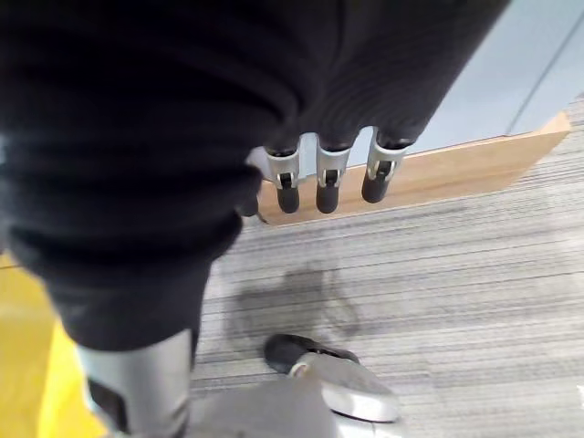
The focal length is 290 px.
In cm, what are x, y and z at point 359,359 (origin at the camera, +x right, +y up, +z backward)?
(14.9, -23.3, -53.1)

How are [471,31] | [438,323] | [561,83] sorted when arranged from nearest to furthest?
[471,31] < [561,83] < [438,323]

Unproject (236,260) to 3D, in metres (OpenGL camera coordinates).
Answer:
(-0.093, -0.062, -0.638)

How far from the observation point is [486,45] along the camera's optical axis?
0.238 metres

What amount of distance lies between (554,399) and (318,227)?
48.1cm

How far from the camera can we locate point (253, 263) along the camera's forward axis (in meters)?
0.628

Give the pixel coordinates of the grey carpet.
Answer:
(456, 265)

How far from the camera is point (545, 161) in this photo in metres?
0.542

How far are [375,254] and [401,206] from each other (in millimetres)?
114

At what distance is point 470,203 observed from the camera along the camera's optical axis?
0.554 metres

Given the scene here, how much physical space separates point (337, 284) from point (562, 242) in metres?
0.397

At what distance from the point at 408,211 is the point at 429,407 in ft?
1.162

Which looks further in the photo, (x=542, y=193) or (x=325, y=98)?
(x=542, y=193)

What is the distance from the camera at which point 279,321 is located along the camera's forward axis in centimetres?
58.4

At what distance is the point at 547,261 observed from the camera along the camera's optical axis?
496mm

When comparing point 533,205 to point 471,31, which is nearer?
point 471,31

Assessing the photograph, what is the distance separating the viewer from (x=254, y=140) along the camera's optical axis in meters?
0.070

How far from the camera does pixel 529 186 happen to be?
53.5 cm
